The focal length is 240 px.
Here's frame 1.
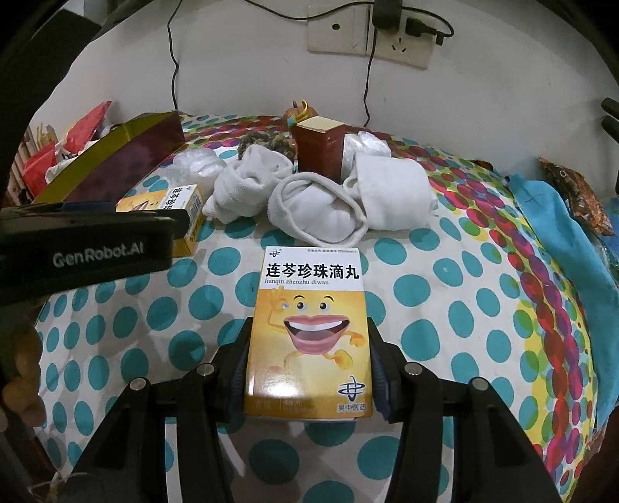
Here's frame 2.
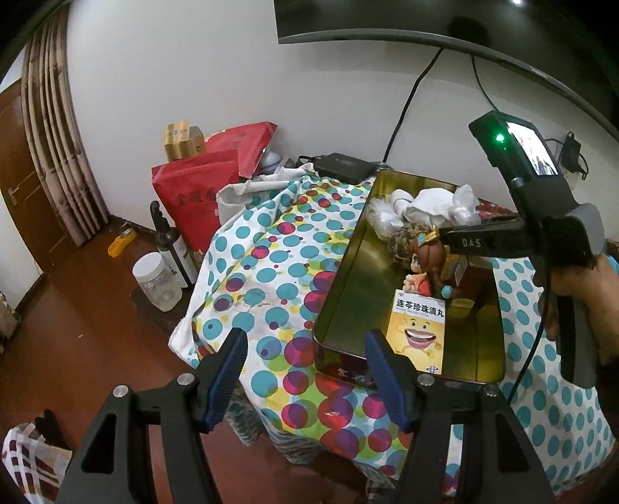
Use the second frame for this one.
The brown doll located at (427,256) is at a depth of 196 mm.
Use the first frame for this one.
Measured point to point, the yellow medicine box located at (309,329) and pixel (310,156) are 138 mm apart.
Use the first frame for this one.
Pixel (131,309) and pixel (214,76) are 413 mm apart.
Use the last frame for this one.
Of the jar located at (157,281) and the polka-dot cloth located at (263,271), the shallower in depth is the polka-dot cloth.
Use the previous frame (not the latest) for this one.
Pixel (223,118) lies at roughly 351 mm from the camera.
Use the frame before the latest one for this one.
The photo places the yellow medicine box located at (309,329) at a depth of 97 mm.
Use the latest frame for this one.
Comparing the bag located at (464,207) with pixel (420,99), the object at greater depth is pixel (420,99).
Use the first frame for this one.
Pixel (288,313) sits 102 mm from the camera.
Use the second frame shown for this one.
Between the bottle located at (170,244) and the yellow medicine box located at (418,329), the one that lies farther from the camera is the bottle.
